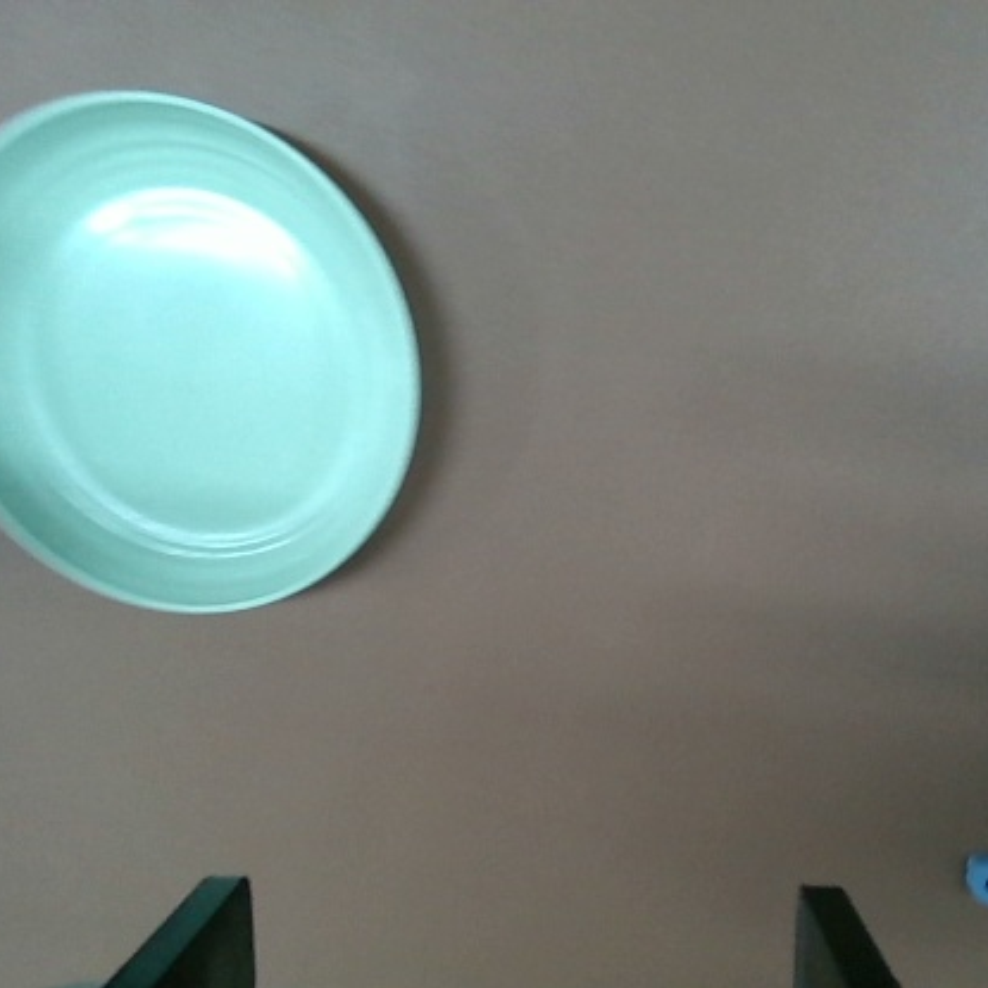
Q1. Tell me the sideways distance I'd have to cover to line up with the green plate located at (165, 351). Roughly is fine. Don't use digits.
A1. Sixteen centimetres left

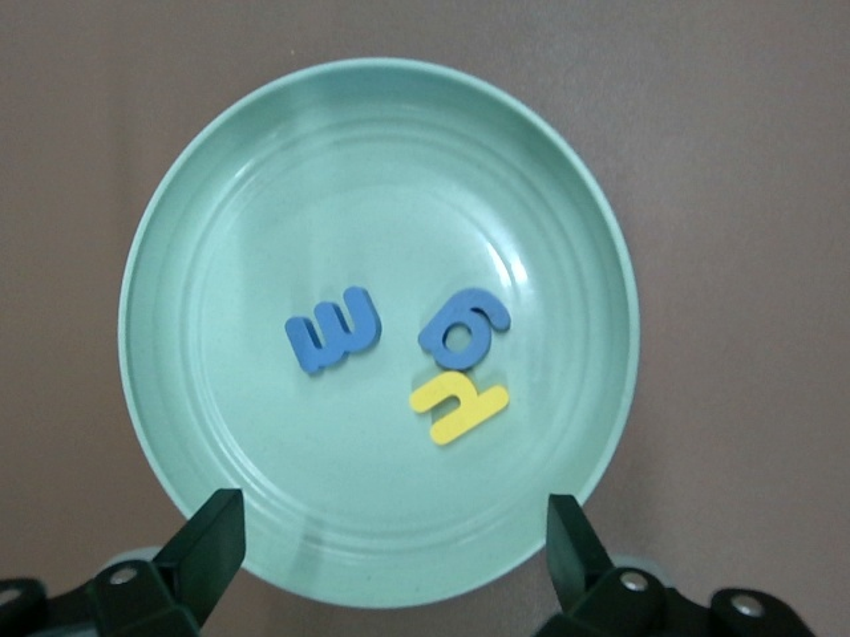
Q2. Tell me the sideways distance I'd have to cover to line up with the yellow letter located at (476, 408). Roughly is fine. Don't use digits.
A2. Three centimetres right

